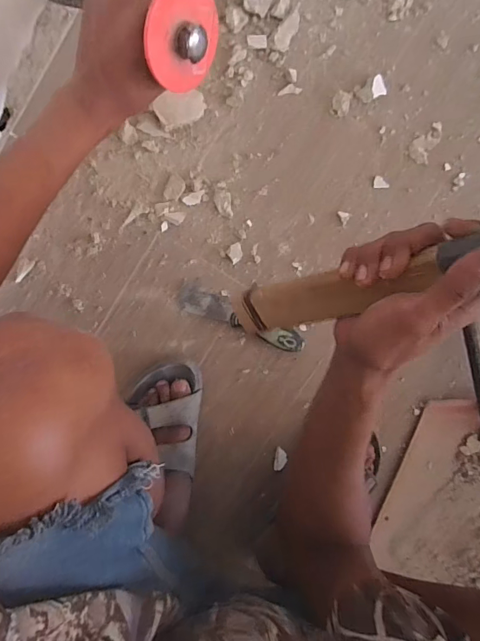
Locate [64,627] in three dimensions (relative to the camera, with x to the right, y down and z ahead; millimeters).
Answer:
(-87, 152, 207)

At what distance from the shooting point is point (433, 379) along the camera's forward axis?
0.614m

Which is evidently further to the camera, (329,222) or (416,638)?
(329,222)

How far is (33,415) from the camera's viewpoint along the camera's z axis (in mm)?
193

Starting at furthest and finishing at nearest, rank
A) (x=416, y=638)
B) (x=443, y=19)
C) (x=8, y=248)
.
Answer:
(x=443, y=19)
(x=8, y=248)
(x=416, y=638)

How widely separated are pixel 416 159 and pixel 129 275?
428mm

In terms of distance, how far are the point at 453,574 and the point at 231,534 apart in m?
0.356

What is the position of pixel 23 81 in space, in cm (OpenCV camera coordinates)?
(-23.3, -25.8, 45.0)

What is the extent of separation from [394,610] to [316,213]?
0.456m

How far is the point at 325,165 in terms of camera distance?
575 millimetres

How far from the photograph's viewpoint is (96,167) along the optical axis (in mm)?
560

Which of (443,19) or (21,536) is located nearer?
(21,536)

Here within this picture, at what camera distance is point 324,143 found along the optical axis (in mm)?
570

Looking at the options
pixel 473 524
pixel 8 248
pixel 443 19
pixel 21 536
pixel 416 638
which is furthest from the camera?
pixel 473 524

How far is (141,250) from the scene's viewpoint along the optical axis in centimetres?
58.0

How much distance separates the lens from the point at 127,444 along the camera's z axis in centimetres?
26.8

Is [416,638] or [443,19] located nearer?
[416,638]

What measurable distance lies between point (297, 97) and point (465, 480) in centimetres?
60.3

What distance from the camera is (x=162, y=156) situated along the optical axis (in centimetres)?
56.1

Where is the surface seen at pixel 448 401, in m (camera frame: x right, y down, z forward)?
(0.311, 0.120, 0.621)

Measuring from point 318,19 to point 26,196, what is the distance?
0.446 meters

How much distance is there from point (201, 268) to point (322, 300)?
298 millimetres

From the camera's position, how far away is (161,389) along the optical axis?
583 millimetres
